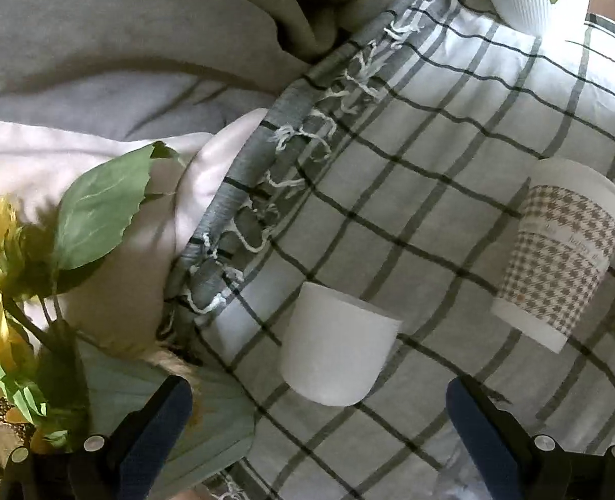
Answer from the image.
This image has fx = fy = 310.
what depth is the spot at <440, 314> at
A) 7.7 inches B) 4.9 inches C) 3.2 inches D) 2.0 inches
A) 7.7 inches

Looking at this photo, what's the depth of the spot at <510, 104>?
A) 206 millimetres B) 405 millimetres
A) 206 millimetres

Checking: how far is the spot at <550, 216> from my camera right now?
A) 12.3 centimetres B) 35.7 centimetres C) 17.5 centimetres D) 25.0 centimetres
A) 12.3 centimetres

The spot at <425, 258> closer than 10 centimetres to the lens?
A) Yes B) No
B) No

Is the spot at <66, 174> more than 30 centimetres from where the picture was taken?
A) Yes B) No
B) No

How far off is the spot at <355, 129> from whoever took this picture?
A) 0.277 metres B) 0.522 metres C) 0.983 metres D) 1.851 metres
A) 0.277 metres

